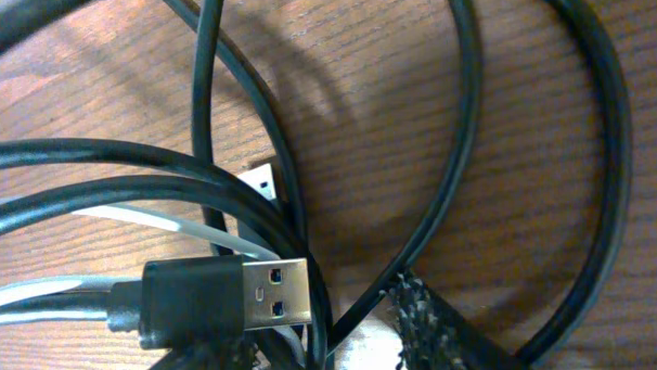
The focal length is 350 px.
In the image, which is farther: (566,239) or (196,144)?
(196,144)

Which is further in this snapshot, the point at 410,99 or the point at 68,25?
the point at 68,25

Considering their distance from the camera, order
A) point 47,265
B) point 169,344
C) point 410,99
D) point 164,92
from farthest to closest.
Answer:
point 47,265, point 164,92, point 410,99, point 169,344

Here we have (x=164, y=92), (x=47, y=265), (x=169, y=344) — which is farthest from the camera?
(x=47, y=265)

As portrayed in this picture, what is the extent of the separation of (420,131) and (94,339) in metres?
0.16

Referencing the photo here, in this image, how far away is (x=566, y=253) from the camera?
0.08 m

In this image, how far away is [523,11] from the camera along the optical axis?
79 mm

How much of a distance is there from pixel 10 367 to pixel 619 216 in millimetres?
270

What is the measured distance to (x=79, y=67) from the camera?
0.442 ft

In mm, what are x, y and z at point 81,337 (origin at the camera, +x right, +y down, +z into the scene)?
(-112, 69, 155)

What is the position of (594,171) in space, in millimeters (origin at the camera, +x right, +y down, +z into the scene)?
(58, -3, 77)

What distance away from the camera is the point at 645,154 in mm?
74

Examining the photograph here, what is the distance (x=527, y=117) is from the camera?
3.18 inches

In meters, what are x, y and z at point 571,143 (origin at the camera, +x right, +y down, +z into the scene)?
(0.054, -0.009, 0.078)

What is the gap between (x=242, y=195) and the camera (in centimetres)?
8.8

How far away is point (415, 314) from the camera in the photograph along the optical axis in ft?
0.25

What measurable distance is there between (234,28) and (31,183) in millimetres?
126

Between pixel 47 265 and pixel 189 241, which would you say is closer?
pixel 189 241

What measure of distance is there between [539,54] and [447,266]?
0.177ft

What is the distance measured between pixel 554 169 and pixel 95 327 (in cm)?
18.1

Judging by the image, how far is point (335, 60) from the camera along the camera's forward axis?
0.315ft

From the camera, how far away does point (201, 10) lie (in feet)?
0.33
